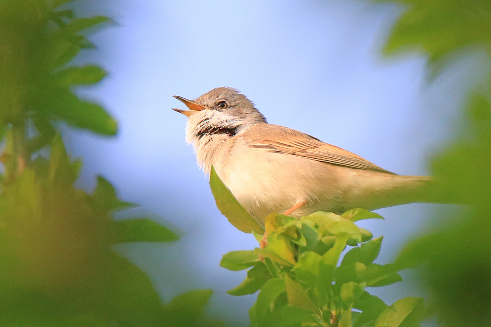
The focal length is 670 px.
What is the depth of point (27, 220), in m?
0.146
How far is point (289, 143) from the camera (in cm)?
30.4
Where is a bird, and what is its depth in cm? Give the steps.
Position in the image: (286, 163)
Edges: (172, 108), (431, 200)
Size in the image = √((431 - 172)² + (200 - 108)²) = 275 px
True size ≈ 11.7 cm
Depth = focal length · true size / size in the image = 670 · 11.7 / 275 = 28.5 cm
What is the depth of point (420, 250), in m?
0.134
